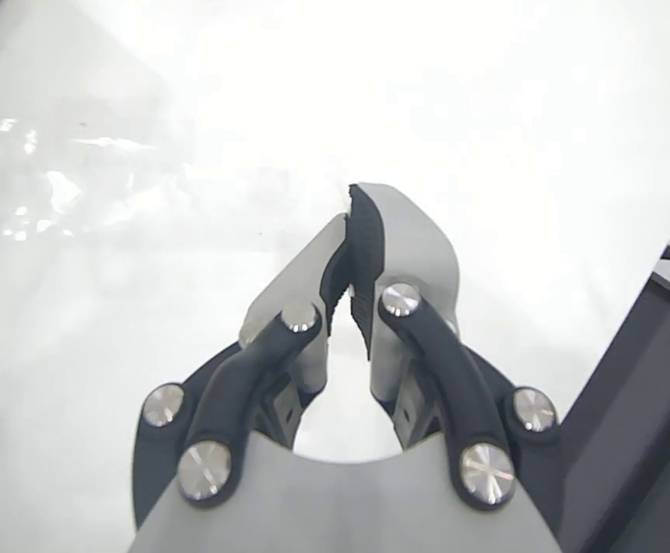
> If I'm looking through this camera, how far away is the spot at pixel (286, 231)?
That's 19.6 centimetres.
> If I'm looking through this camera, how far away is the spot at pixel (489, 320)?
That's 19.5 centimetres.
> If I'm looking through this camera, how far away is the spot at pixel (489, 325)?
That's 19.6 centimetres.
> If I'm looking through this camera, how far away is the spot at pixel (264, 83)?
That's 18.2 centimetres.
> If I'm looking through this camera, how far away is the spot at pixel (47, 376)?
That's 22.3 centimetres.
